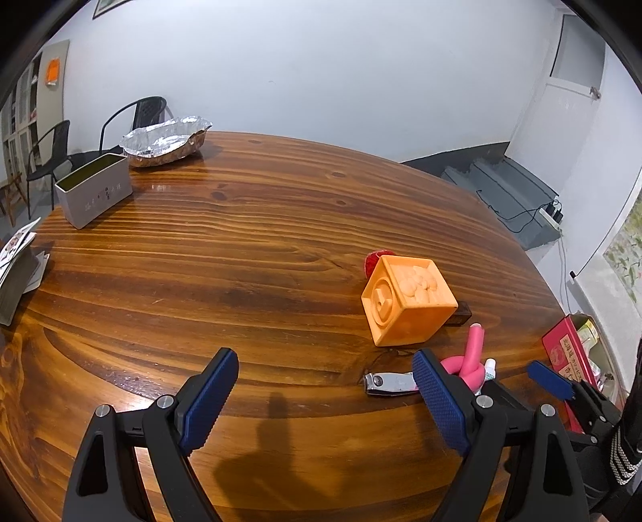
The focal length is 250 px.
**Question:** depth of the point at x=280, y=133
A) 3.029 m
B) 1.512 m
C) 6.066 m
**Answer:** B) 1.512 m

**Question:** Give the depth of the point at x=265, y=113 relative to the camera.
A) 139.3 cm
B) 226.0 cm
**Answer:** A) 139.3 cm

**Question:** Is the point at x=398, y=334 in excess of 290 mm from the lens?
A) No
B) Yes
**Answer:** A) No

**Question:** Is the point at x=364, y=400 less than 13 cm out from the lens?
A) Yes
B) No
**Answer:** B) No

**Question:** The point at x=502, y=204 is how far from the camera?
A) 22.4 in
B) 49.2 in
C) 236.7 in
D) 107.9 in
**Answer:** B) 49.2 in

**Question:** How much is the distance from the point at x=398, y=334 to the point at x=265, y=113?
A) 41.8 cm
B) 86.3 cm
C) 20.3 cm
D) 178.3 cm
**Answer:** D) 178.3 cm

